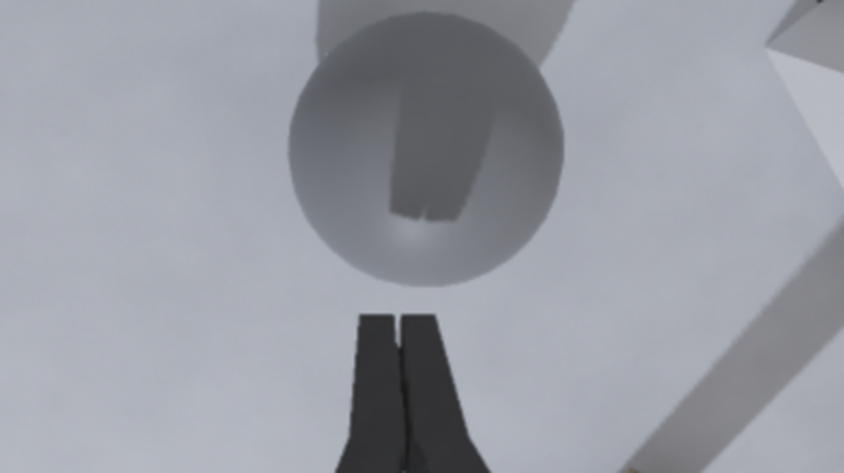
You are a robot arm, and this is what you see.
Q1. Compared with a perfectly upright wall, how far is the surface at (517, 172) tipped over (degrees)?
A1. 66 degrees.

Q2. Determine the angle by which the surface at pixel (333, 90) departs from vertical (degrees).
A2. 20 degrees.

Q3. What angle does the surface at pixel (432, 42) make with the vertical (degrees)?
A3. 24 degrees.

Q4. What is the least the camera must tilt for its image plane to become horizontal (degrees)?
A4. 29 degrees.

